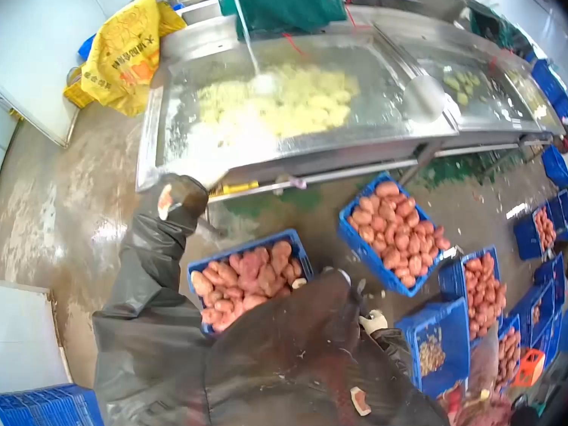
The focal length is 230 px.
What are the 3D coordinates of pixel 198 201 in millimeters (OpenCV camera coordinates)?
(-142, -20, 370)

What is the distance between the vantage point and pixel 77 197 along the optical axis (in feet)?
5.008

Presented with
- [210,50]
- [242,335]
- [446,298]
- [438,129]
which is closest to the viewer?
[242,335]

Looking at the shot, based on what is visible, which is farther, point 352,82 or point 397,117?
point 352,82

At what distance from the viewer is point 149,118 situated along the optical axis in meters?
0.725

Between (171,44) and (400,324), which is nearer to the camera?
(171,44)

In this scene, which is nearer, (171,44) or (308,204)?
(171,44)

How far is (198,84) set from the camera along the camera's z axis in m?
0.857

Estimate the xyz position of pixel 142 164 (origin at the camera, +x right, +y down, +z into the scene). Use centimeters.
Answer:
(-46.7, -16.5, 65.5)

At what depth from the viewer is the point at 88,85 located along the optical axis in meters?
0.631

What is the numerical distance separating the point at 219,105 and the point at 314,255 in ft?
3.197

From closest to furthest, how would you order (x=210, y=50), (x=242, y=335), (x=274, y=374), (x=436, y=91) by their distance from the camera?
(x=274, y=374) → (x=242, y=335) → (x=436, y=91) → (x=210, y=50)

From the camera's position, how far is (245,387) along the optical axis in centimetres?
18.7

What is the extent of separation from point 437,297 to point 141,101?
2051 mm

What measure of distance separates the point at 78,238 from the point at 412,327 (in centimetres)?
256.4

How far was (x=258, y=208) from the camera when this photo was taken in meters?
1.454

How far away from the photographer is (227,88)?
0.847m

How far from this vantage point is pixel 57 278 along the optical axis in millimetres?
1217

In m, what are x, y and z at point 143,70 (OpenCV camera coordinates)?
(-0.622, -0.658, 0.760)

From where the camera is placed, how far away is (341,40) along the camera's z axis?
0.895 metres

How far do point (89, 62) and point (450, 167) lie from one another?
241.6 cm

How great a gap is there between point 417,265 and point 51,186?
3.489 m

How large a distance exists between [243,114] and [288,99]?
0.653 feet
